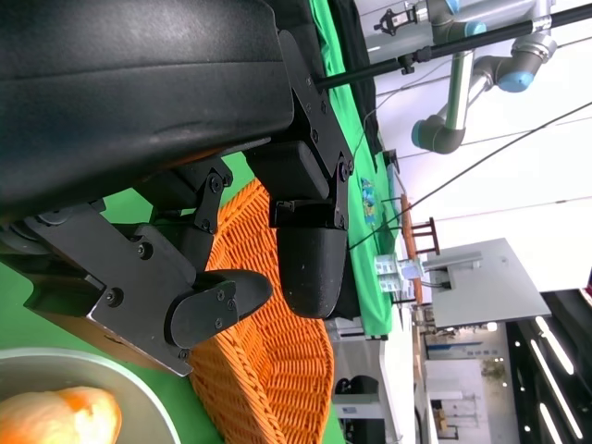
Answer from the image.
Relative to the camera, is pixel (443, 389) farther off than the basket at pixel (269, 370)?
yep
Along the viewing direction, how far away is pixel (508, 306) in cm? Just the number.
120.4
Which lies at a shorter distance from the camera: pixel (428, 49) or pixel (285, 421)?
pixel (285, 421)
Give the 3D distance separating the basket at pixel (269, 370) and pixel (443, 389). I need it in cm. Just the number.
495.5
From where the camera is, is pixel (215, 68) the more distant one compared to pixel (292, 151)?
nope
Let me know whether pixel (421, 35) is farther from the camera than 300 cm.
nope
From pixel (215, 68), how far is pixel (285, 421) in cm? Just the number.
43.5
